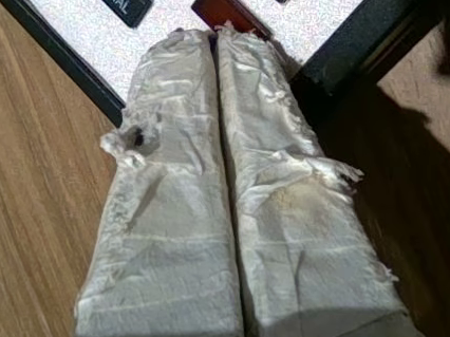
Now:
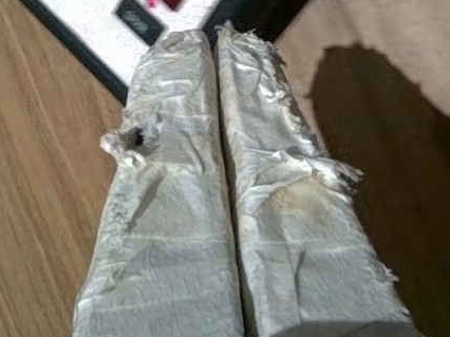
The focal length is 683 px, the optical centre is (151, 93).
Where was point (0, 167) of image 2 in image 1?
out of view
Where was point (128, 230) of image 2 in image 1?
on the gripper
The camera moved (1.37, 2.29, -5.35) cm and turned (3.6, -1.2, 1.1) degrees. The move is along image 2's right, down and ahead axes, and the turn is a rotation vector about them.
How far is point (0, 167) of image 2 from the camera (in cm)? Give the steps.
In image 1: out of view, so can't triangulate
Depth by eye: about 27.1 cm
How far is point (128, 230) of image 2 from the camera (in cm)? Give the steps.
In image 1: it moves with the camera, so can't triangulate
Depth by eye: about 8.0 cm
